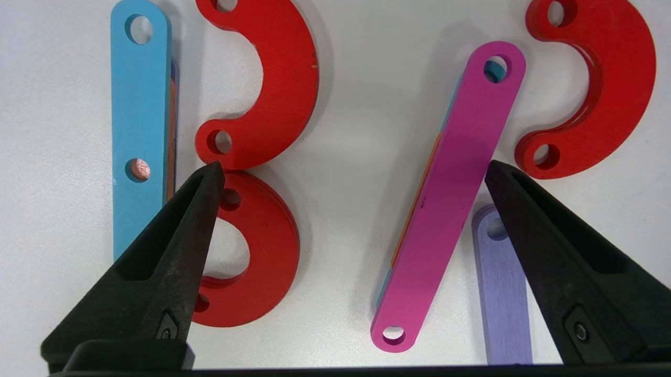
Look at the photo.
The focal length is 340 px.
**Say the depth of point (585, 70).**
Roughly 5.0 in from the viewpoint.

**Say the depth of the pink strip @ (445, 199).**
Roughly 5.1 in from the viewpoint.

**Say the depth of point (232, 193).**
Roughly 5.5 in from the viewpoint.

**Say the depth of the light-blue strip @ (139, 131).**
Roughly 4.9 in from the viewpoint.

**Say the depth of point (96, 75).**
Roughly 5.2 in from the viewpoint.

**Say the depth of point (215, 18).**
Roughly 4.7 in from the viewpoint.

